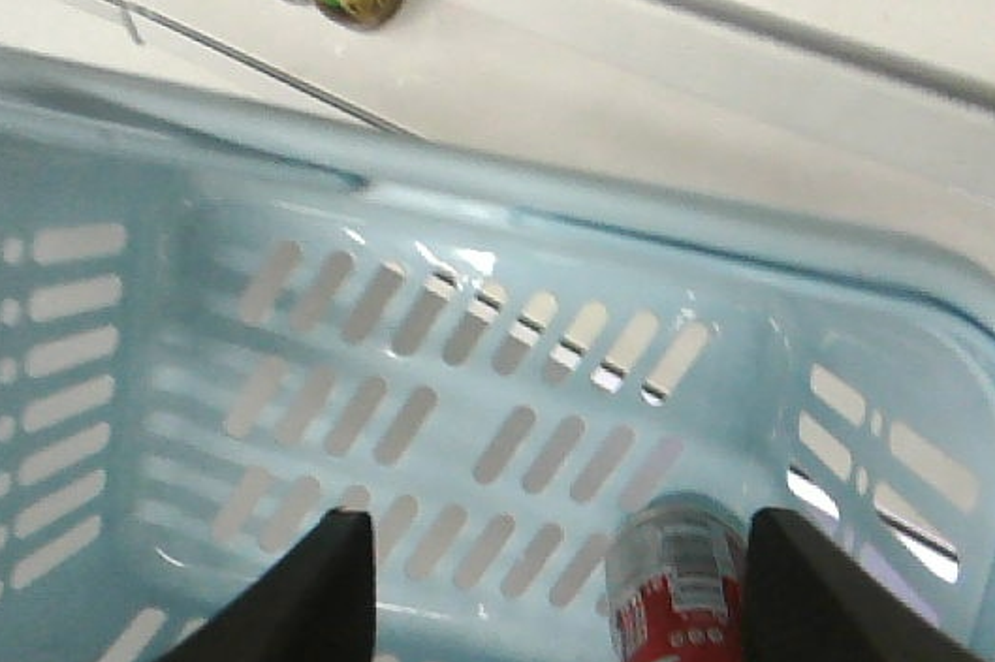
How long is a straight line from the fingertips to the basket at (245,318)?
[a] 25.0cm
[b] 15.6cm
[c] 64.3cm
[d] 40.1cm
a
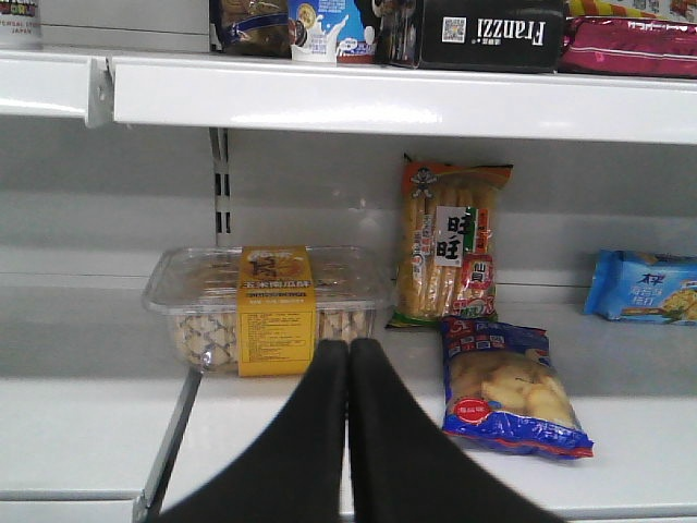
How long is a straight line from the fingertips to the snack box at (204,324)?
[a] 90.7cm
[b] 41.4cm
b
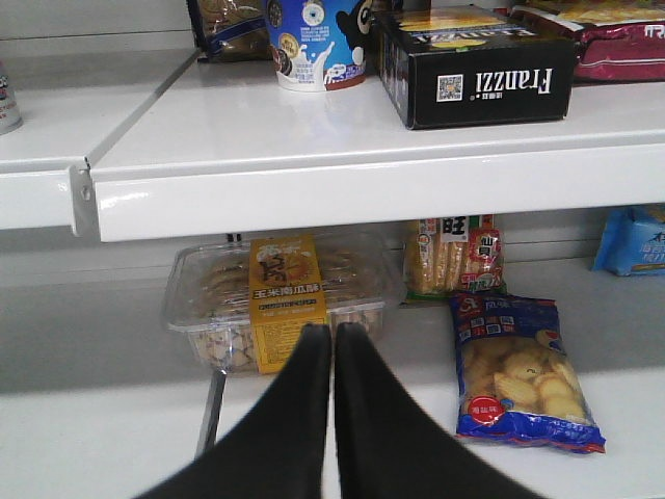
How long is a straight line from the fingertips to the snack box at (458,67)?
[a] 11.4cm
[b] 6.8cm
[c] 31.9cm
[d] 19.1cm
d
